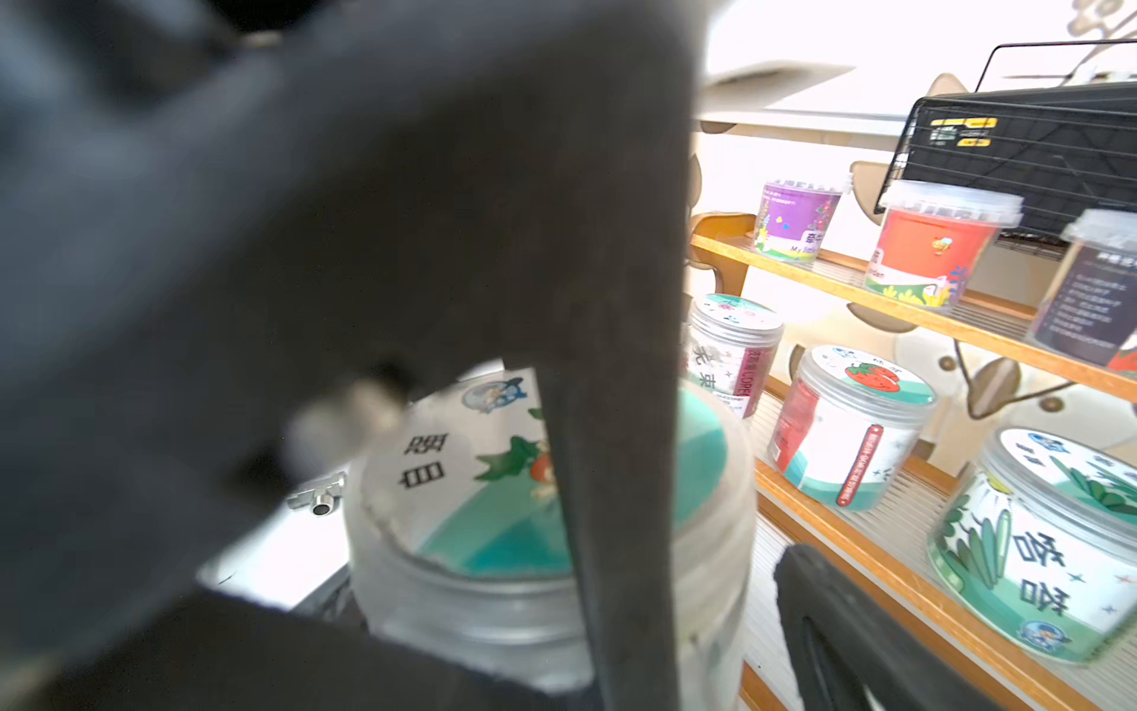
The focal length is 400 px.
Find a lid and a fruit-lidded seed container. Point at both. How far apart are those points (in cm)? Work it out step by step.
Lid: pixel (914, 196), depth ≈ 24.3 cm
Fruit-lidded seed container: pixel (858, 408), depth ≈ 25.7 cm
Offset across the image ≈ 12.5 cm
Depth offset = 25.7 − 24.3 = 1.4 cm
Distance = √(offset across the image² + depth offset²) = √(12.5² + 1.4²) = 12.6 cm
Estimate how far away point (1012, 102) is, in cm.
28.0
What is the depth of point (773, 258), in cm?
32.6
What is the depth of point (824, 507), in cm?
28.3
